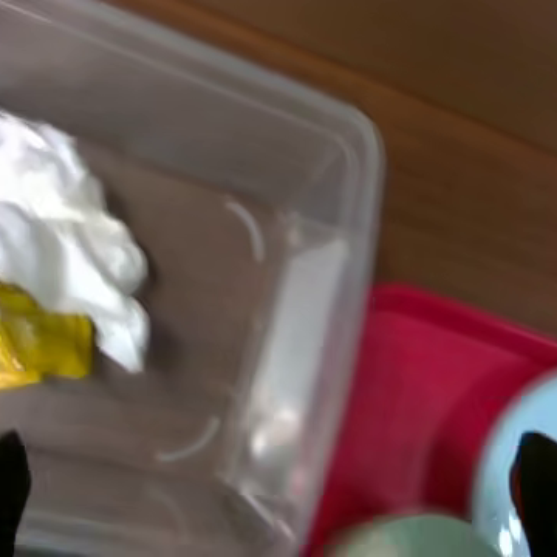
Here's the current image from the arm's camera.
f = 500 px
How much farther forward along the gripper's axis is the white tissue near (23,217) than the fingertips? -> Something like 13.0 cm.
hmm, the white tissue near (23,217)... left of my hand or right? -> Left, judging by the image.
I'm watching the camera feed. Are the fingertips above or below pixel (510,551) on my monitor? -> The fingertips appear above pixel (510,551) in the 2D image.
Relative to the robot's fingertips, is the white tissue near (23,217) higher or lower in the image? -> The white tissue near (23,217) is higher in the image.
